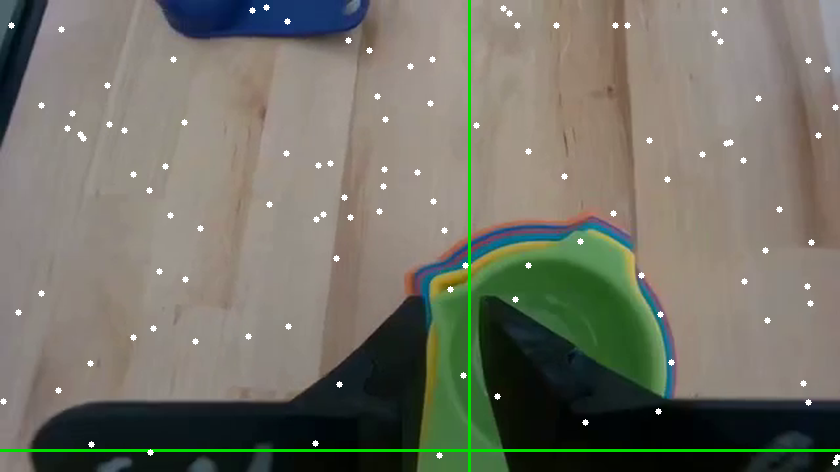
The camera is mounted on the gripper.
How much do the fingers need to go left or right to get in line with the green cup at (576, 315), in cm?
3.8 to the right
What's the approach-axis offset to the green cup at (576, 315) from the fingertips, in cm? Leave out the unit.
1.6
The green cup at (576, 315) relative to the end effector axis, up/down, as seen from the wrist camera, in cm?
1.0 down
